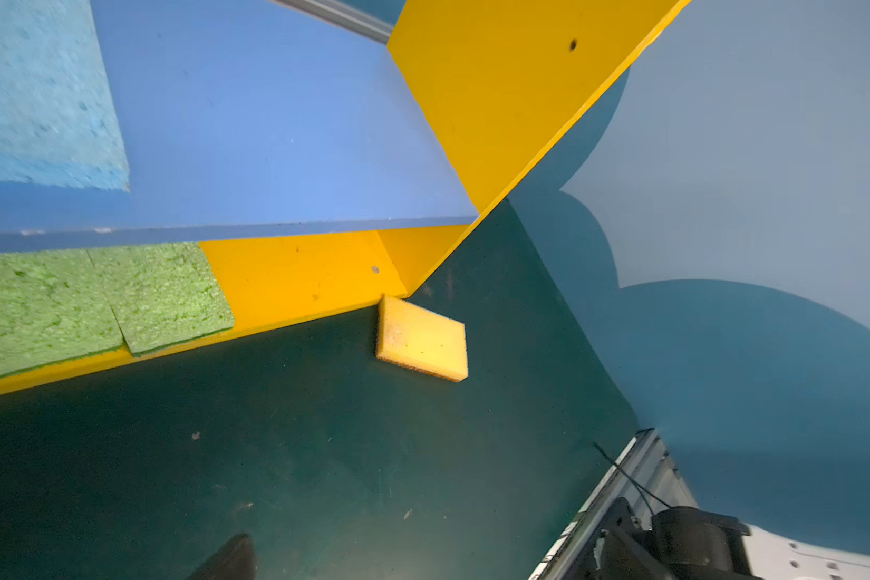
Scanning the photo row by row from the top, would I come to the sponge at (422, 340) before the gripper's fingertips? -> yes
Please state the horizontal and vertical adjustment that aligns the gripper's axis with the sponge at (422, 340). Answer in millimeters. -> 1 left, 91 down
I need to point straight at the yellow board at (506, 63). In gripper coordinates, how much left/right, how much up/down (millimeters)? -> 69 right, 149 up
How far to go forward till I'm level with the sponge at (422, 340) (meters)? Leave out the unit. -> 0.302
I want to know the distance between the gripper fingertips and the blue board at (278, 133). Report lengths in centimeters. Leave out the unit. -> 24.7
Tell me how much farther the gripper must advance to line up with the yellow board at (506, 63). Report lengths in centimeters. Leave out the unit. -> 29.0
